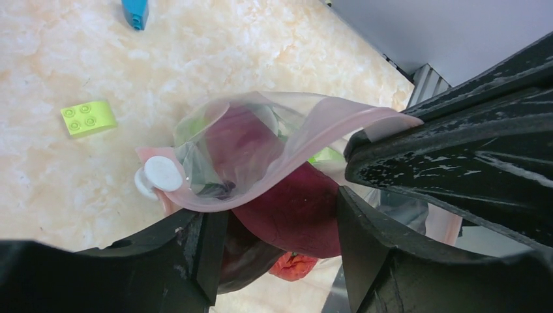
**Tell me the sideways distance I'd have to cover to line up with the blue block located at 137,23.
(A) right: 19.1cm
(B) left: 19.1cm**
B

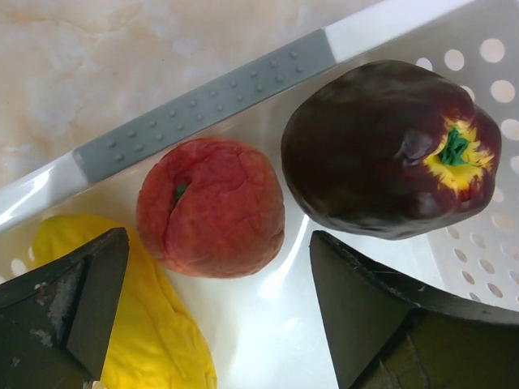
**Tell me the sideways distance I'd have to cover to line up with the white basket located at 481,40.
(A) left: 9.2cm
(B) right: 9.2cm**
B

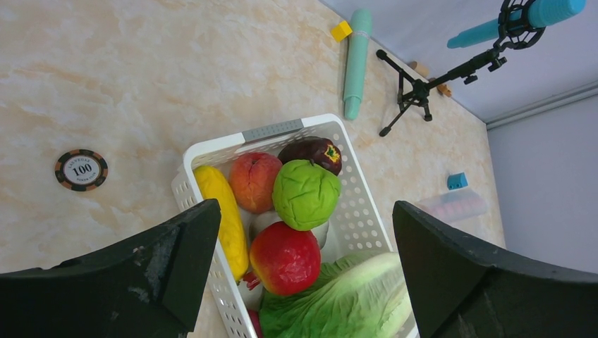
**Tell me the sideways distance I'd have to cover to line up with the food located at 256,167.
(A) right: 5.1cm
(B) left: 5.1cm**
B

